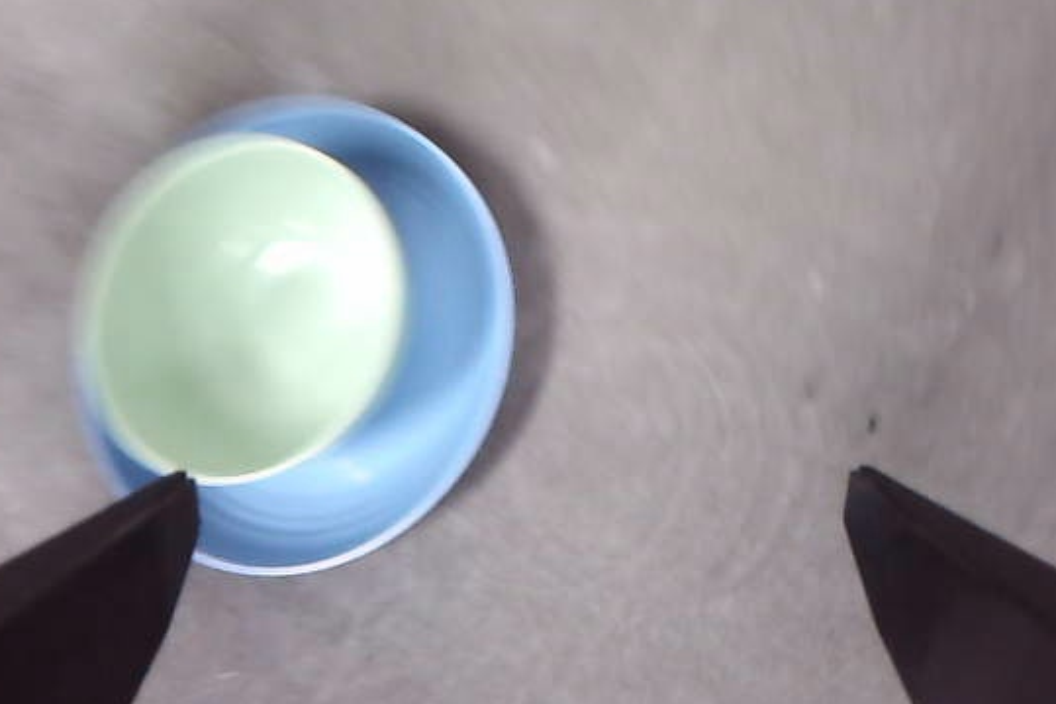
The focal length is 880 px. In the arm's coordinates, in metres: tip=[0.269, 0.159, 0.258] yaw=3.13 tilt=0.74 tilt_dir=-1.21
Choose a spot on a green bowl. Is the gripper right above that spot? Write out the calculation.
Green bowl: pixel (245, 310)
Going straight down, the gripper lands at: (710, 545)
Gap right in the picture ≈ -0.195 m
Gap up in the picture ≈ 0.099 m
Picture right, in the arm's axes = (cos(yaw), sin(yaw)) = (cos(3.13), sin(3.13)) = (-1.000, 0.012)
Picture up, in the arm's axes = (-sin(yaw), cos(yaw)) = (-0.012, -1.000)
Move = gap right · picture right + gap up · picture up = -0.195 · (-1.000, 0.012) + 0.099 · (-0.012, -1.000) = (0.194, -0.101) m
New position = tip + move = (0.269, 0.159) + (0.194, -0.101) = (0.463, 0.058) m
Distance to move = √(0.194² + (-0.101)²) = 0.219 m
Lined up (within 0.02 m)? 0.219 ≥ 0.02, so no
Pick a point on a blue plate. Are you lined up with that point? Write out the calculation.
Blue plate: pixel (457, 350)
Going straight down, the gripper lands at: (710, 545)
Gap right in the picture ≈ -0.098 m
Gap up in the picture ≈ 0.077 m
Picture right, in the arm's axes = (cos(yaw), sin(yaw)) = (cos(3.13), sin(3.13)) = (-1.000, 0.012)
Picture up, in the arm's axes = (-sin(yaw), cos(yaw)) = (-0.012, -1.000)
Move = gap right · picture right + gap up · picture up = -0.098 · (-1.000, 0.012) + 0.077 · (-0.012, -1.000) = (0.097, -0.078) m
New position = tip + move = (0.269, 0.159) + (0.097, -0.078) = (0.366, 0.081) m
Distance to move = √(0.097² + (-0.078)²) = 0.124 m
Lined up (within 0.02 m)? 0.124 ≥ 0.02, so no
